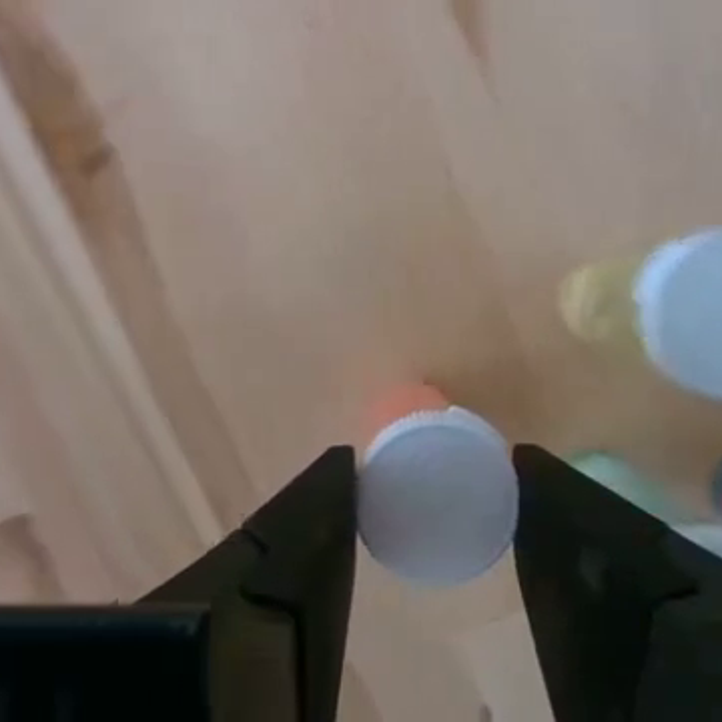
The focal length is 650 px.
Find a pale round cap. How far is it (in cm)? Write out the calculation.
Pixel: (440, 478)
Endpoints: (437, 412), (437, 584)
Apparent size = 584 - 412 = 172 px
Physical size ≈ 2.6 cm
Depth = focal length × physical size / apparent size = 650 × 2.6 / 172 = 9.8 cm
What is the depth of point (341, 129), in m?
0.161
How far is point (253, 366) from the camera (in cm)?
16.8
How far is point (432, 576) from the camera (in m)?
0.098
